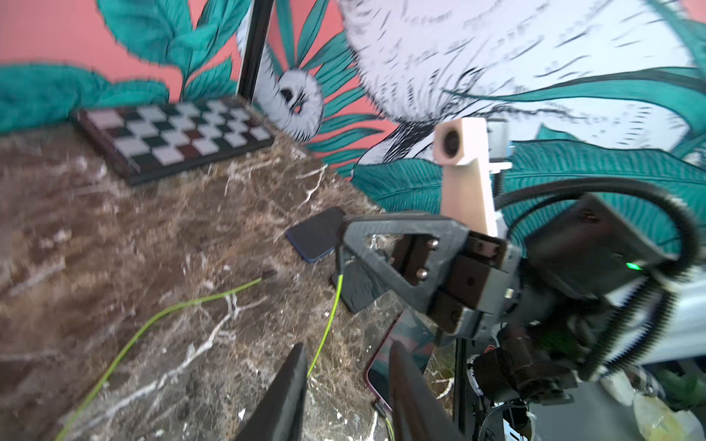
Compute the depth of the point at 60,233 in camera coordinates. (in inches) roughly 11.2 in
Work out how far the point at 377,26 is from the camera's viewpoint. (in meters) roughly 0.525 m
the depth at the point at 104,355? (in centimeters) roughly 23.9 cm
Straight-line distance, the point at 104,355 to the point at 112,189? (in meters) roughly 0.213 m
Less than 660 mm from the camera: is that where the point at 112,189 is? yep
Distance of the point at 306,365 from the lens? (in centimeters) roughly 9.5 cm
